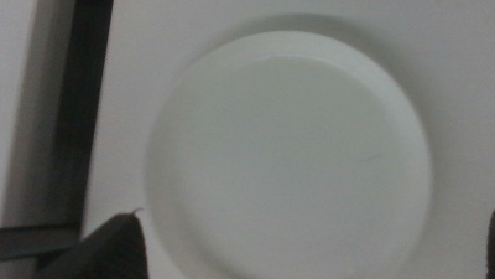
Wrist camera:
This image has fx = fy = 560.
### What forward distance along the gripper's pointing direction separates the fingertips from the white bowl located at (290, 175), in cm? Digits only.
23.1

